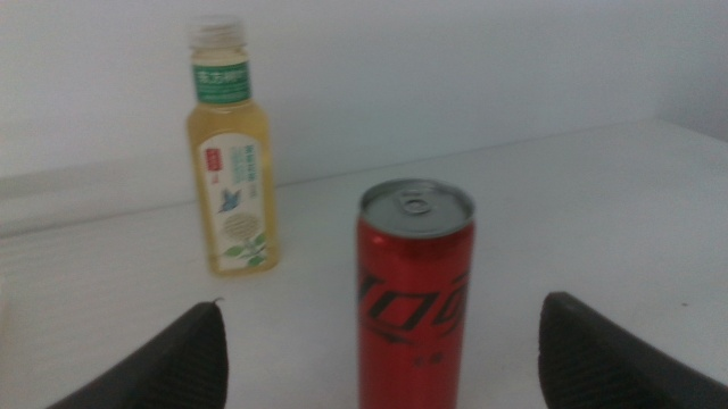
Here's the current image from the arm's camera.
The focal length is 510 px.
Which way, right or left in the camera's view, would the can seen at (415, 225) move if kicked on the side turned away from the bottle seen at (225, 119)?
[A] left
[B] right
A
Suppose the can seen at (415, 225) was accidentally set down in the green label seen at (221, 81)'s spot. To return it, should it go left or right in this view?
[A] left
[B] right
B
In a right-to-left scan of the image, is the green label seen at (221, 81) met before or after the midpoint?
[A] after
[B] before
A
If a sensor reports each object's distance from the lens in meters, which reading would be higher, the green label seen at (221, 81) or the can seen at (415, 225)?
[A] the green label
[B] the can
A
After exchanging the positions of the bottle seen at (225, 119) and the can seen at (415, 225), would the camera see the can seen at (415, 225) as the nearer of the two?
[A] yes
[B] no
B
